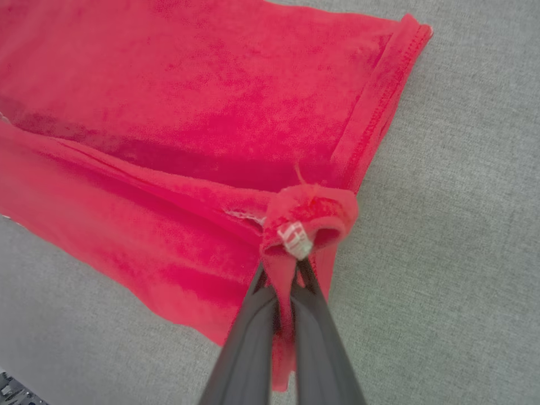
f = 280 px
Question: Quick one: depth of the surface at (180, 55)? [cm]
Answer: 20.8 centimeters

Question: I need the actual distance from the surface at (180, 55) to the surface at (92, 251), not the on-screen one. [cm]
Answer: 15.3 centimeters

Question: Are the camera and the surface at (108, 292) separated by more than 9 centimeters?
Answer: yes

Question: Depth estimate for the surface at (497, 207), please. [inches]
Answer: 6.4 inches

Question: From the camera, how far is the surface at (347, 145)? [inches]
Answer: 6.5 inches

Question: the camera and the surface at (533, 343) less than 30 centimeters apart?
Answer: yes

